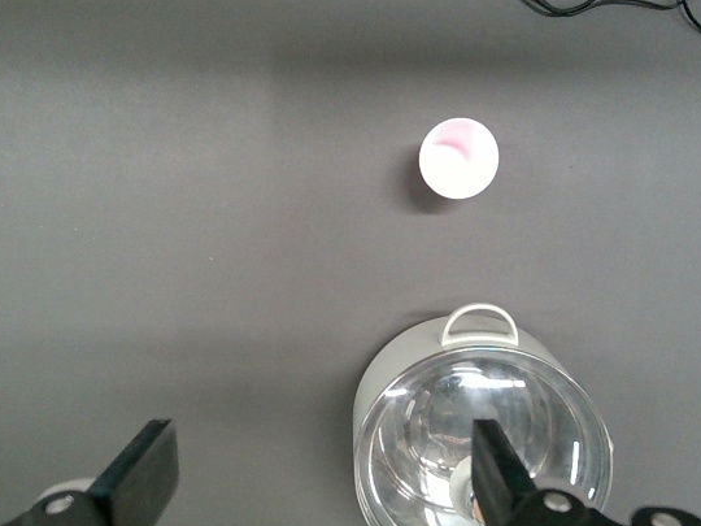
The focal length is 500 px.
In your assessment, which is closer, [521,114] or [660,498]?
[521,114]

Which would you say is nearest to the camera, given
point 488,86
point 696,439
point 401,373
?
point 401,373

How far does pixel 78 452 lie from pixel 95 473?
33mm

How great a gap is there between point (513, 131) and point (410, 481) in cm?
40.3

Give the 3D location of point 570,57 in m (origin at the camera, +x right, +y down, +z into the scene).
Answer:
(0.242, -0.226, 0.550)

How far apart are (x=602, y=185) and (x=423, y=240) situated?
21.1 cm

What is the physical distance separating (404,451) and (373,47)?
450mm

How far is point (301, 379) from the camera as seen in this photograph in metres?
0.598

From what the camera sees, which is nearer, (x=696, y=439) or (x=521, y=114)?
(x=521, y=114)

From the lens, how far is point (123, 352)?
0.600m

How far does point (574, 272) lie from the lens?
57.6 cm

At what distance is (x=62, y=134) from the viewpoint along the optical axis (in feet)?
1.876

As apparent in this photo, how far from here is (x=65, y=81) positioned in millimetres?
565

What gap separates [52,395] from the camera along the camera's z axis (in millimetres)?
608

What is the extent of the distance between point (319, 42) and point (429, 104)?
139 millimetres

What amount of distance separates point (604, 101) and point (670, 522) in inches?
21.98

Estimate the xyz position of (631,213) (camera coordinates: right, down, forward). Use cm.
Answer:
(31.8, -5.6, 56.7)

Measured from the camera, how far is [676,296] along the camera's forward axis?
576 mm

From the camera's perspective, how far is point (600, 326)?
0.582 m

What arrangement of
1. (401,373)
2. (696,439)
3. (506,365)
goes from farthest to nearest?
(696,439)
(506,365)
(401,373)

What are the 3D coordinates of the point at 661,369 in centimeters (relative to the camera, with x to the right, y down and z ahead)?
(36.4, 12.5, 58.6)

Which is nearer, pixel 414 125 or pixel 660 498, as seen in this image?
pixel 414 125

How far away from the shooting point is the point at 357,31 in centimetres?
55.2
